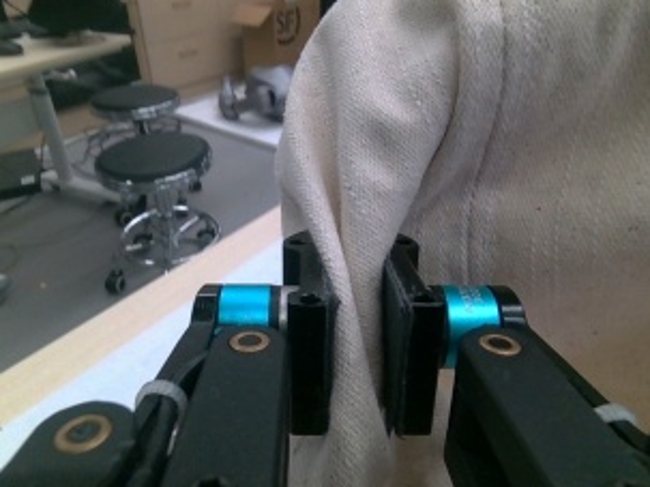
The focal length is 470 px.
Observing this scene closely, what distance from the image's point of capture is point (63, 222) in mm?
1741

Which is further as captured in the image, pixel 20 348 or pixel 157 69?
pixel 157 69

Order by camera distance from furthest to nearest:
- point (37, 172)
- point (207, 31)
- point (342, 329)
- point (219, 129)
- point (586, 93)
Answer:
point (207, 31), point (219, 129), point (37, 172), point (586, 93), point (342, 329)

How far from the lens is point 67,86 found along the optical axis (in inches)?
92.30

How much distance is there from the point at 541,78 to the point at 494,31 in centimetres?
1.6

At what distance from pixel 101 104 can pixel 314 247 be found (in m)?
1.754

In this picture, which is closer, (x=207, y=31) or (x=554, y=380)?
(x=554, y=380)

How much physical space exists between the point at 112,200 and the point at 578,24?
1.958 metres

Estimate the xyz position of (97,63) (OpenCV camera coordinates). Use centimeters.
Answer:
(-122.3, -96.8, 243.1)

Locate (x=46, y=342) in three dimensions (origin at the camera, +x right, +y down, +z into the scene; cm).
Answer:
(-76.8, 27.2, 123.3)

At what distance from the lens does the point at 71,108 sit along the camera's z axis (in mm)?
2401

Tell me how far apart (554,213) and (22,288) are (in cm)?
164.9

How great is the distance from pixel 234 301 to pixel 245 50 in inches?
127.78

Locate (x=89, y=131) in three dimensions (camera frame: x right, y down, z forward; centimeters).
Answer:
(-130.9, -61.8, 250.5)

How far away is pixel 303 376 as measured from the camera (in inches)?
3.24

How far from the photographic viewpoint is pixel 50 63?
126.3 cm

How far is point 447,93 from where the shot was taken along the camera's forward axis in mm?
104

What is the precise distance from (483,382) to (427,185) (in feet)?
0.215

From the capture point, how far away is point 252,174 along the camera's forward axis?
6.918 ft

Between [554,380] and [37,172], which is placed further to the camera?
[37,172]

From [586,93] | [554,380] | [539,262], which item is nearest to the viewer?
[554,380]

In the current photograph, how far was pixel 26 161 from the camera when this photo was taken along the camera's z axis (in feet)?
6.791

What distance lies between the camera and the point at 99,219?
1763 mm
